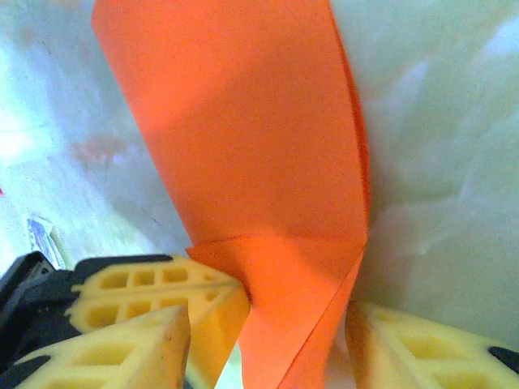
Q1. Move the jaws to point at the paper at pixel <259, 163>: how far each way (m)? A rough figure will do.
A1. Shift 0.00 m left and 0.04 m up.

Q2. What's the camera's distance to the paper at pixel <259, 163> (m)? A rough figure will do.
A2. Close to 0.10 m.

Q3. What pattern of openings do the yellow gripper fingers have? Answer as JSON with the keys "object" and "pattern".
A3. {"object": "yellow gripper fingers", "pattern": "rows of hollow cells separated by thin ribs"}

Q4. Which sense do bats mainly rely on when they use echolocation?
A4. Bats rely on hearing, listening for the echoes of their own calls.

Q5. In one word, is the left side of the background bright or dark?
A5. Bright

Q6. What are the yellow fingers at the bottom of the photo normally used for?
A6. They are used by a gripper to grasp and hold objects.

